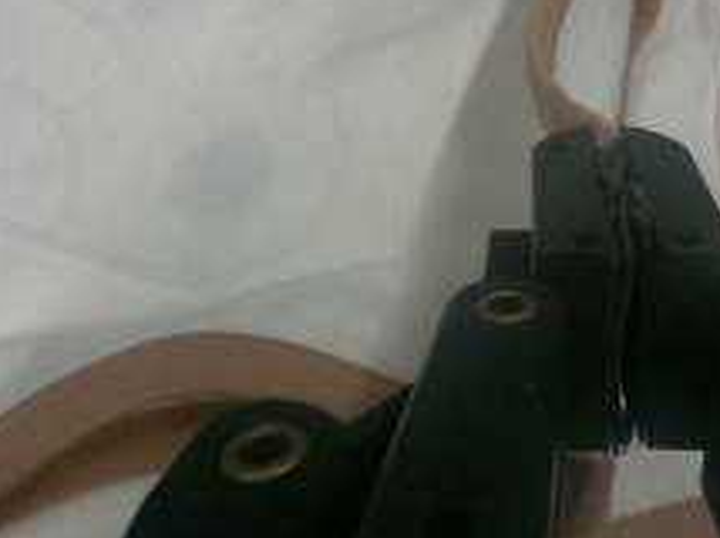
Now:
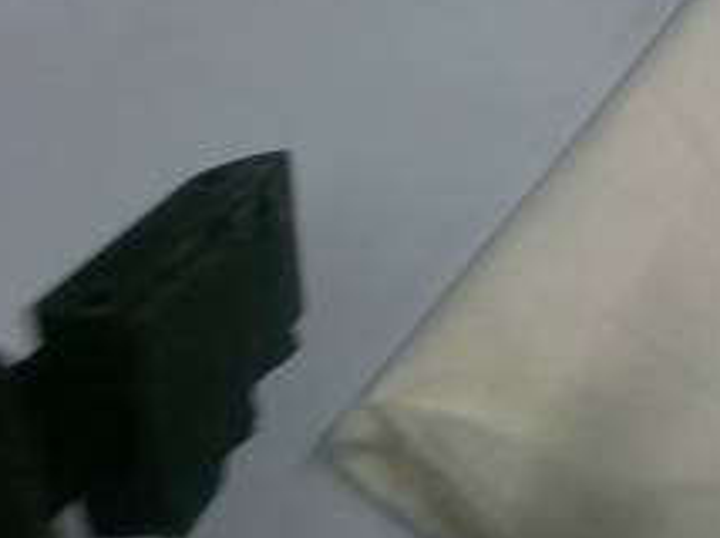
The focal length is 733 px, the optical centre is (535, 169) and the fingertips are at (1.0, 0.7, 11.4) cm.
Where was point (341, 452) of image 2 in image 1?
out of view
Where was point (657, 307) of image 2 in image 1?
out of view
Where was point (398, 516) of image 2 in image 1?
out of view
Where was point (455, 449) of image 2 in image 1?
out of view
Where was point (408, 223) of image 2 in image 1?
out of view
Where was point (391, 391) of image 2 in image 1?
out of view
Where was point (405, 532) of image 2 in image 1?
out of view
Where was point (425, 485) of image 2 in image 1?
out of view
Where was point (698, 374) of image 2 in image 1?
[25, 231]
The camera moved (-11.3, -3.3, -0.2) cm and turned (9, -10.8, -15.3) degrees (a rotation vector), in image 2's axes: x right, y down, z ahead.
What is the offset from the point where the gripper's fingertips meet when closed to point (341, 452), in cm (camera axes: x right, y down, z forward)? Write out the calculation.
Same point in image 1: out of view, so can't triangulate
Depth by eye ≈ 14.4 cm
Right of the camera = (x − centre x) × depth / focal length = (341 − 535) × 14.4 / 733 = -3.8 cm
Down from the camera = (y − centre y) × depth / focal length = (452 − 169) × 14.4 / 733 = 5.6 cm
From the fingertips = (right, down, depth) − fingertips = (-3.8, 5.6, 14.4) − (1.0, 0.7, 11.4) = (-4.8, 4.9, 3.0) cm
Between the fingers? no
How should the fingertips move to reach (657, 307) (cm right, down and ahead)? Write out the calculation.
Same point in image 1: out of view, so can't triangulate
Depth by eye ≈ 17.2 cm
Right of the camera = (x − centre x) × depth / focal length = (657 − 535) × 17.2 / 733 = 2.9 cm
Down from the camera = (y − centre y) × depth / focal length = (307 − 169) × 17.2 / 733 = 3.2 cm
From the fingertips = (right, down, depth) − fingertips = (2.9, 3.2, 17.2) − (1.0, 0.7, 11.4) = (1.9, 2.5, 5.8) cm
Between the fingers? no
